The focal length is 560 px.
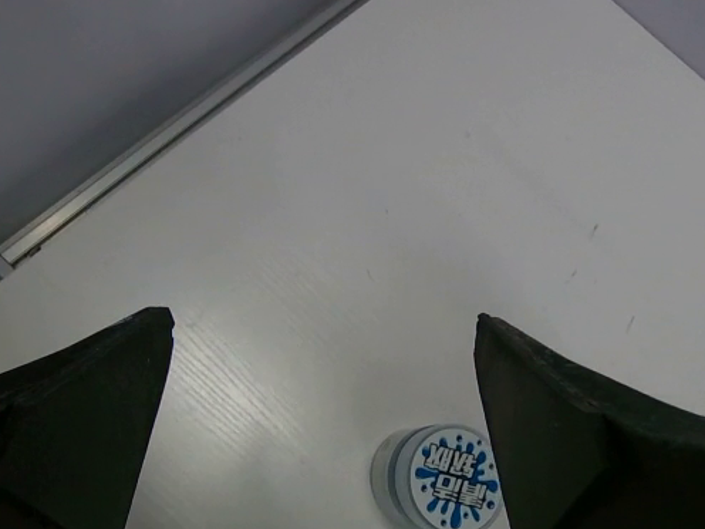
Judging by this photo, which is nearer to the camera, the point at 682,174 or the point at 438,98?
the point at 438,98

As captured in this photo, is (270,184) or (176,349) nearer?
(176,349)

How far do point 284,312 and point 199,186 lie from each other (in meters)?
0.115

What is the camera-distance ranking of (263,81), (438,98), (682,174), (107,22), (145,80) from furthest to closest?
(682,174) → (438,98) → (263,81) → (145,80) → (107,22)

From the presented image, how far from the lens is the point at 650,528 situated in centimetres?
6.4

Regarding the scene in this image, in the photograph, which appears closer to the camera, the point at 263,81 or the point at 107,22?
the point at 107,22

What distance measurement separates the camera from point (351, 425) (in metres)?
0.387

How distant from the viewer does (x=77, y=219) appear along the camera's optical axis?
39.6 centimetres

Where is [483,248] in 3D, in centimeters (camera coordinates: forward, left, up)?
(46.4, -10.8, 1.4)

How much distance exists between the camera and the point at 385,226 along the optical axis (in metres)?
0.447

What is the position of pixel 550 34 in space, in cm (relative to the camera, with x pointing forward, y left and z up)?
(57.2, -20.3, 23.6)

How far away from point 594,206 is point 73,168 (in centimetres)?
44.7

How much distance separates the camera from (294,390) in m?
0.385

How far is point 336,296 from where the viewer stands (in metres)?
0.417

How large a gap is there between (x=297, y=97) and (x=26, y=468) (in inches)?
16.57

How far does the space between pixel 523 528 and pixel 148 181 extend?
37.0cm

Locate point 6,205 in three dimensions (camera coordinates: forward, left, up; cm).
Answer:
(39.9, 25.2, 4.3)

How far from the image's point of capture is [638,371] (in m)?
0.462

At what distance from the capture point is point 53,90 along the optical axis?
1.182ft

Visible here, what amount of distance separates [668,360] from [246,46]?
0.456 m

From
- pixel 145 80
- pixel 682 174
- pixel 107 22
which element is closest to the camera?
pixel 107 22

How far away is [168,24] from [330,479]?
1.131 feet

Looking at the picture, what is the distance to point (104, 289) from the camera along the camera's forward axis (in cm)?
37.5
